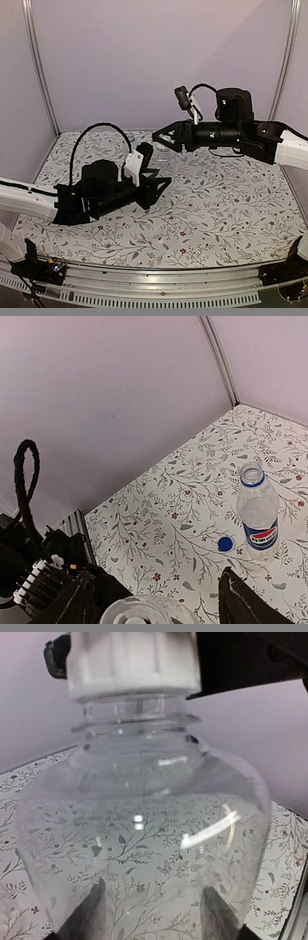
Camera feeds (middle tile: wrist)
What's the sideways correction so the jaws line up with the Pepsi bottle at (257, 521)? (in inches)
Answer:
5.4 to the right
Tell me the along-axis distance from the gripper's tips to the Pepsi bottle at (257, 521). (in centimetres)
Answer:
14.6
